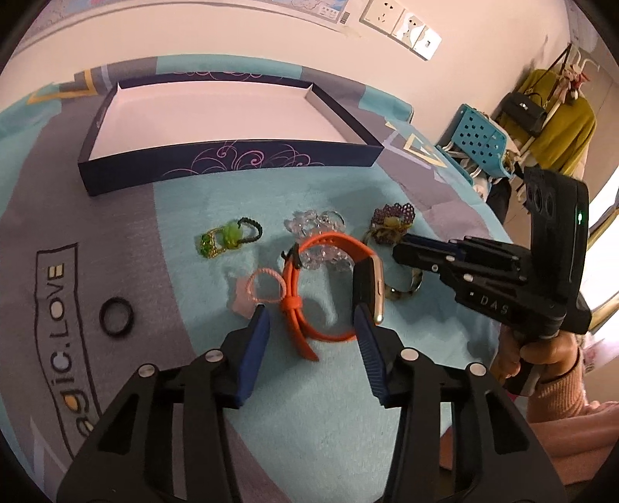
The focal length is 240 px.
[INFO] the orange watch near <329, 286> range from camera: 0.155 m.
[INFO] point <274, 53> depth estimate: 0.305 m.
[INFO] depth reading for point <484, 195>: 0.761 m.
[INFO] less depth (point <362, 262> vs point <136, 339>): Point <136, 339>.
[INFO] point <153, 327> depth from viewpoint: 0.099 m.
